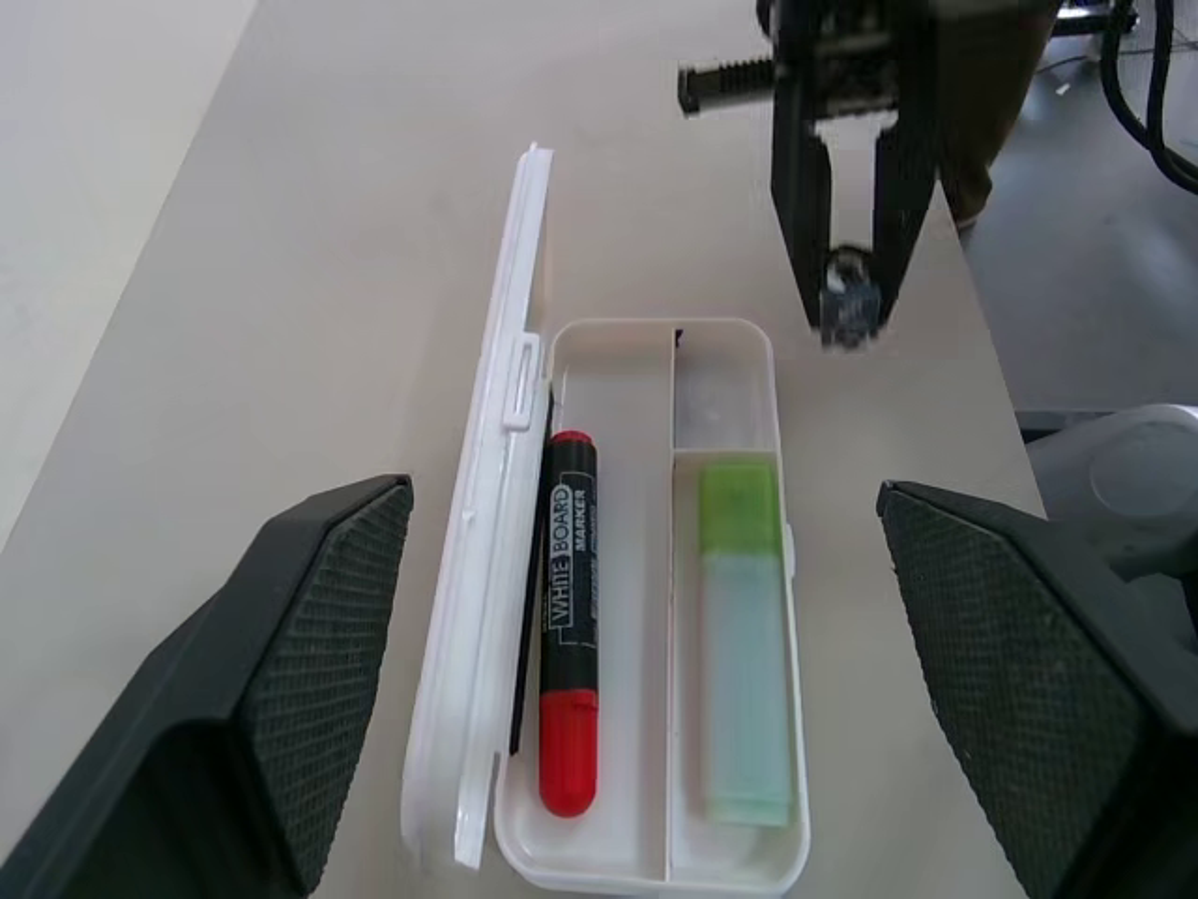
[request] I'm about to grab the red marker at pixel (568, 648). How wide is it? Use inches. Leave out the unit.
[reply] 0.7
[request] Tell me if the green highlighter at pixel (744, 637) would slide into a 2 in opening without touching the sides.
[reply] yes
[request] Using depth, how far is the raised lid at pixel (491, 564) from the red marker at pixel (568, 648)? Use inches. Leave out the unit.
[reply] 3.3
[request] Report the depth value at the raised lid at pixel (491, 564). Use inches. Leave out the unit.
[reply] 5.9
